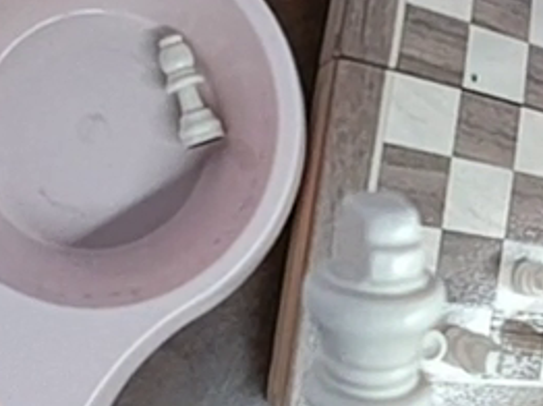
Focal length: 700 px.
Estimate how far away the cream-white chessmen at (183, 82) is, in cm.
26.6
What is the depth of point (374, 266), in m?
0.079
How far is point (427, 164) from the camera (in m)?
0.279
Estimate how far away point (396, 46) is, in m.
0.278
